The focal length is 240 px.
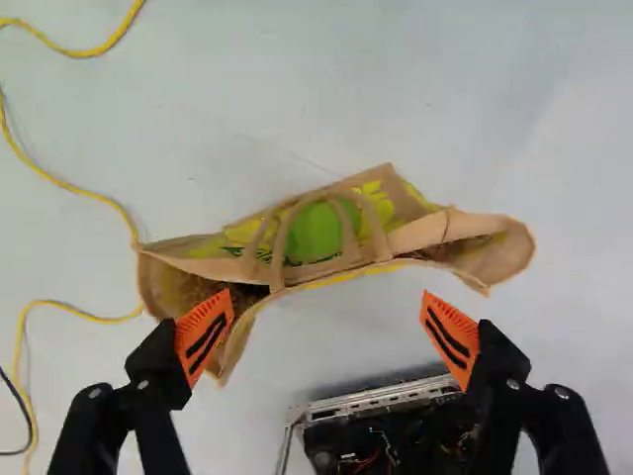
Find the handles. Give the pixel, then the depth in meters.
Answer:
(279, 259), 0.324 meters

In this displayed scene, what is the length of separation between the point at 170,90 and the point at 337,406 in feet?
2.780

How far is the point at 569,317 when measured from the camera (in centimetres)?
59.2

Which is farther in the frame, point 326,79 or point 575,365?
point 575,365

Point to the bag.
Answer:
(315, 236)

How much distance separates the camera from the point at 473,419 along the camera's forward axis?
53.6 cm

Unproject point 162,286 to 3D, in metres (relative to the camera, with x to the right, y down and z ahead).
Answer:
(-0.191, 0.045, 0.275)

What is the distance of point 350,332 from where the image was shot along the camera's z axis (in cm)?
64.0

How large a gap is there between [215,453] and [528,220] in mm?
1140

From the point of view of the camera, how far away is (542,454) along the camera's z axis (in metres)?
0.095

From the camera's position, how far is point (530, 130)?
48.5cm

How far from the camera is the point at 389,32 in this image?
453mm

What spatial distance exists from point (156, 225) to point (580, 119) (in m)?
0.976

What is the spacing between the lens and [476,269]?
0.285 meters

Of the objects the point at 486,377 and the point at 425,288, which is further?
the point at 425,288

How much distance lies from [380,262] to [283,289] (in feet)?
0.395

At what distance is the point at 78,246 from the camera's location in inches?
23.69

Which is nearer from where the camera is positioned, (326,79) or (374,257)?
(374,257)

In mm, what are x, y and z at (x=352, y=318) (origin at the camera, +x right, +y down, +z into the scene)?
(71, 187, 628)
